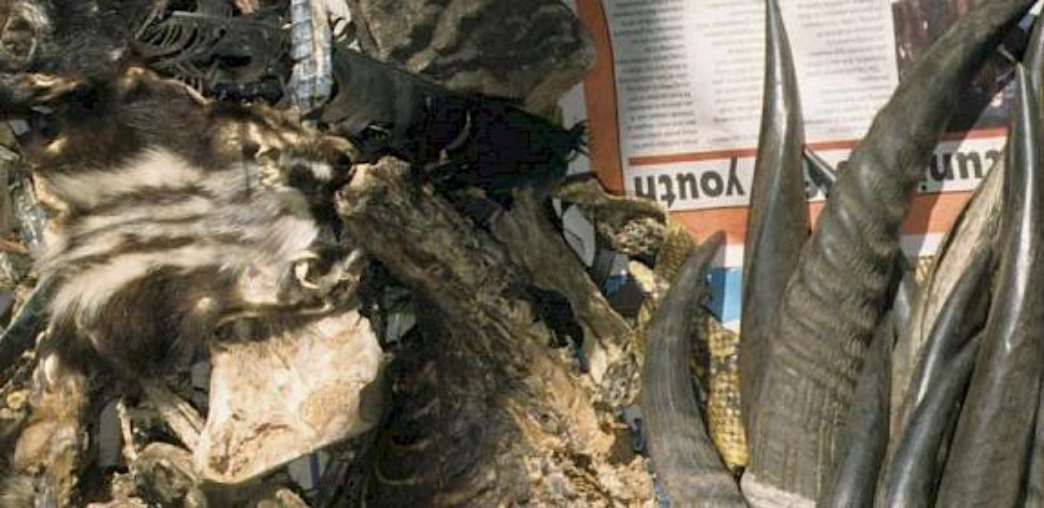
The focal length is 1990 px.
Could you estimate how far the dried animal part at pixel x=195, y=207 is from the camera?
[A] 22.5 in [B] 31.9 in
[B]
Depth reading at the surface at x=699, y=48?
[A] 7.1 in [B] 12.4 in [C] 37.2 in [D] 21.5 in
[C]
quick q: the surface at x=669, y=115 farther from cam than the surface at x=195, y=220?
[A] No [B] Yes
[B]
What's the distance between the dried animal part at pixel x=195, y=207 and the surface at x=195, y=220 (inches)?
0.2 in
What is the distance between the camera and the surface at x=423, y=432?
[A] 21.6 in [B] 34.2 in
[B]
